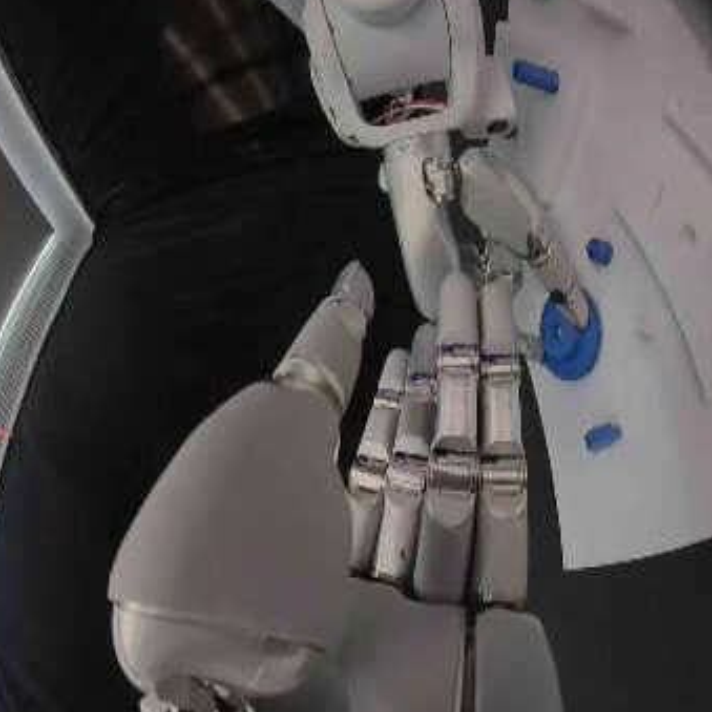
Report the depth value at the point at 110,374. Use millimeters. 728
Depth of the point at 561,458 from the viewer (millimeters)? 217
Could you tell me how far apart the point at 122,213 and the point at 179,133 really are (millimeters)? 500
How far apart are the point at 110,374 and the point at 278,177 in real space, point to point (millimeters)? 920
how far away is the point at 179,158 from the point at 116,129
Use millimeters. 336
